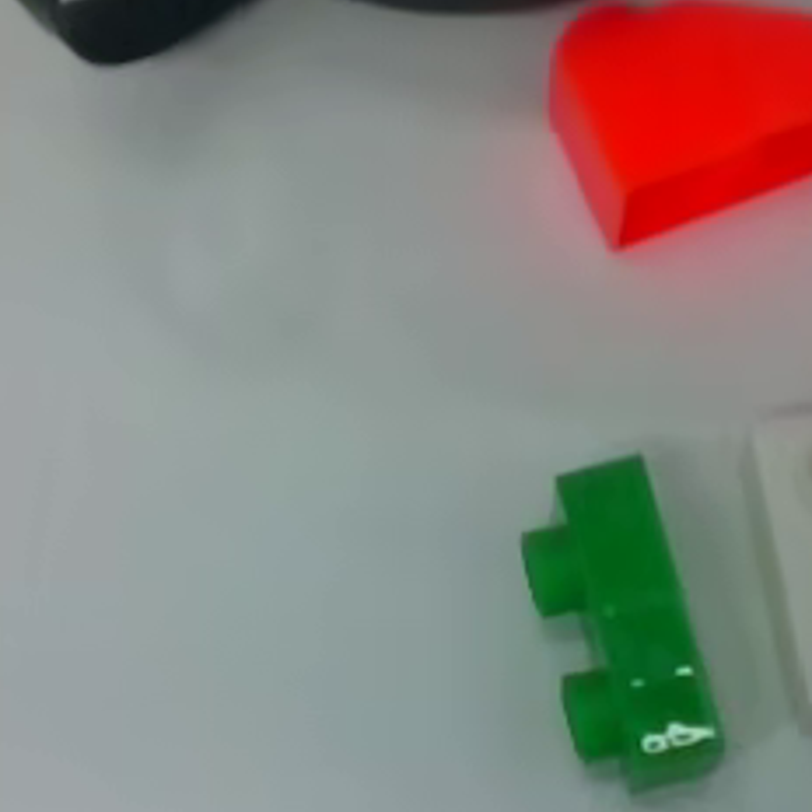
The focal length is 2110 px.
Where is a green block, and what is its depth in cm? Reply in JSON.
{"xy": [621, 617], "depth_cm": 21.3}
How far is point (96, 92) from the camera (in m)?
0.239
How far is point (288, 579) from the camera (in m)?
0.225
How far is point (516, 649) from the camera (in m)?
0.224
